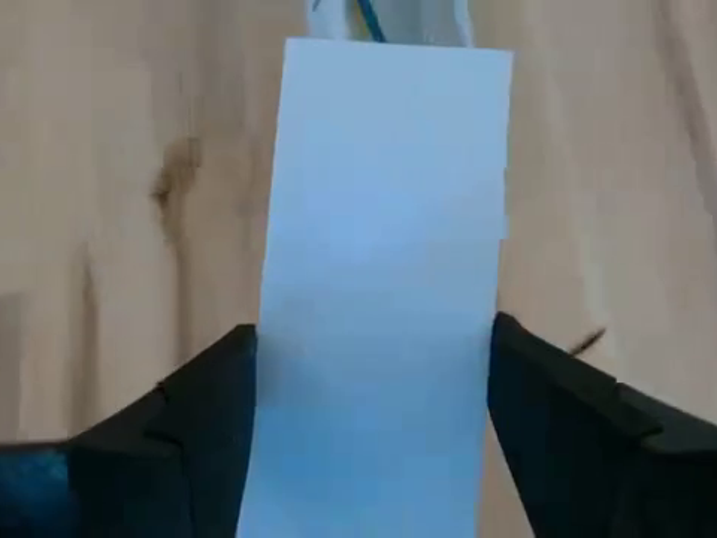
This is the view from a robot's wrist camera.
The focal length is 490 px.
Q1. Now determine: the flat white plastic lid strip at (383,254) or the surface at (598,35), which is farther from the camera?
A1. surface at (598,35)

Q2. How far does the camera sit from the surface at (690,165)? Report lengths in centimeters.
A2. 23.9

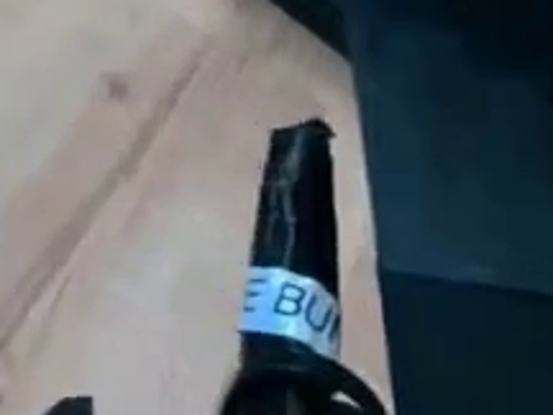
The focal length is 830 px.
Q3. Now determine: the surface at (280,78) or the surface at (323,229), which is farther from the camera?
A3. surface at (280,78)

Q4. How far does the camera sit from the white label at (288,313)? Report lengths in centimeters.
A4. 11.2

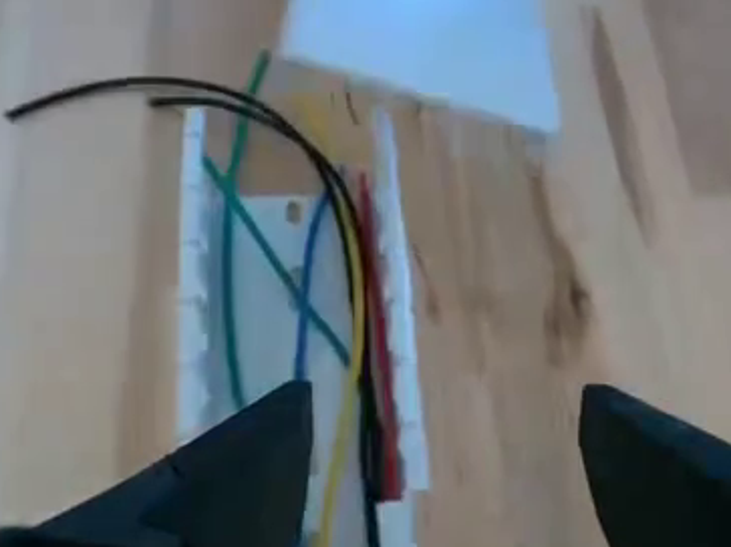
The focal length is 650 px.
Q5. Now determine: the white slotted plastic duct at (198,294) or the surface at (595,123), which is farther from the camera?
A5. surface at (595,123)

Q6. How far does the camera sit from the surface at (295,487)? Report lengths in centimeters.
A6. 8.2

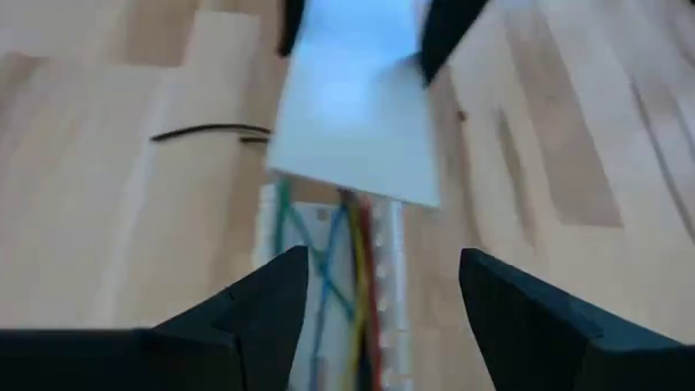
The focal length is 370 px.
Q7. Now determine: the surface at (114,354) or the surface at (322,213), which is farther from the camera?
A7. surface at (322,213)

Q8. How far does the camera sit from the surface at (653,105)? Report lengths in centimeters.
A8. 27.5

